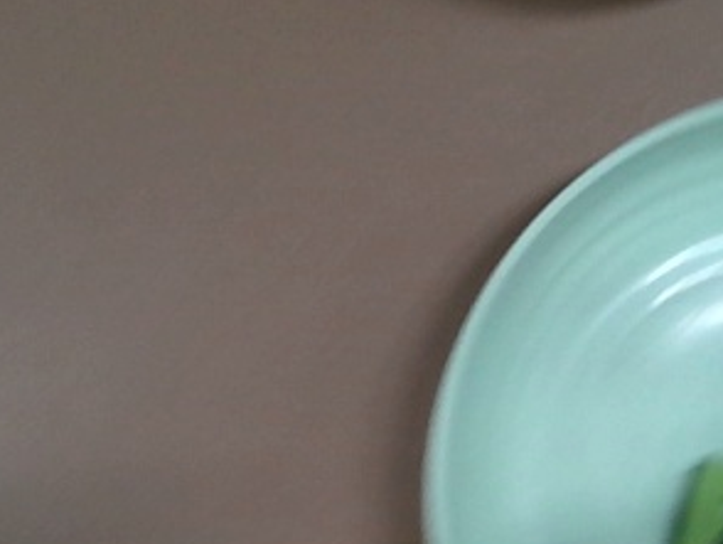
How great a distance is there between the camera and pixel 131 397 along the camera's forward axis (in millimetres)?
260

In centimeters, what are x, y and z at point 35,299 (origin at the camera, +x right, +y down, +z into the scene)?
(-8.8, 0.8, 26.3)

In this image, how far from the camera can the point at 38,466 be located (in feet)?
0.851

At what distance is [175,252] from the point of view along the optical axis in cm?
26.3

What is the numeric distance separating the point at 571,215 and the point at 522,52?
0.174 feet

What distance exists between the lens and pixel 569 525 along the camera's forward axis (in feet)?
0.808

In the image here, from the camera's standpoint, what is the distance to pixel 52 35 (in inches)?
10.61

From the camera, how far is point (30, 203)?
266 millimetres

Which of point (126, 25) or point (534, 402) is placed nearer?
point (534, 402)

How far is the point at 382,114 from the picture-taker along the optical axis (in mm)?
264

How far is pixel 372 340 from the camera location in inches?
10.19

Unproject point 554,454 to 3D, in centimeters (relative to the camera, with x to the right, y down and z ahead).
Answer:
(5.1, 4.8, 24.7)

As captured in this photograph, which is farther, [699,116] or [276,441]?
[276,441]

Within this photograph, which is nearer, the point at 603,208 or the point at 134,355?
the point at 603,208

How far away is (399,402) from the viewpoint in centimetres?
25.7

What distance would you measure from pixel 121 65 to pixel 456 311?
0.111 metres

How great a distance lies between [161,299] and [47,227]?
3.6cm

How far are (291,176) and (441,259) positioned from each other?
4.6 centimetres

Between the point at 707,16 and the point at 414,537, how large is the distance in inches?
6.37

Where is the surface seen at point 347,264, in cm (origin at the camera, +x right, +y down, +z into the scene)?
(-0.3, -0.1, 26.1)

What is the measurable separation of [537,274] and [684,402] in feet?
0.179
